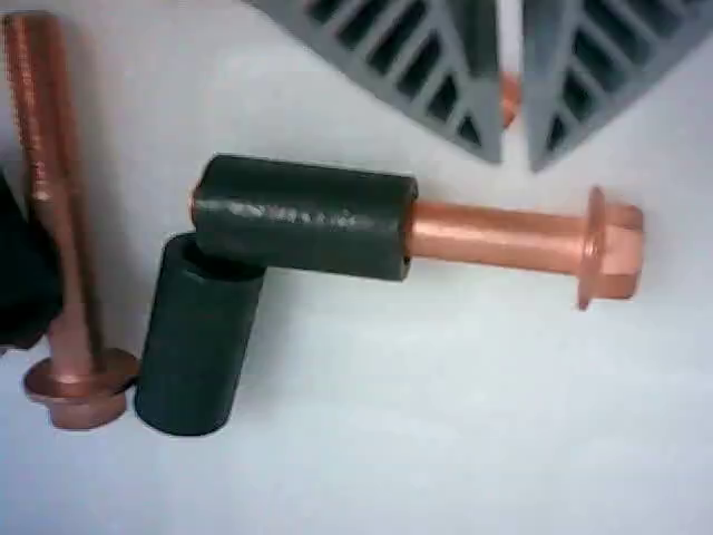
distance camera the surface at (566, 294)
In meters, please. 0.23 m.
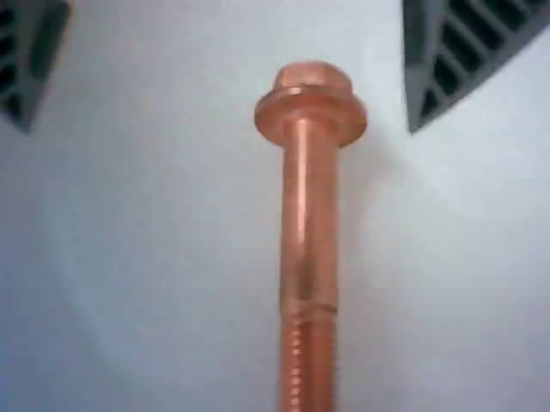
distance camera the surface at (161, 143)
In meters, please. 0.15 m.
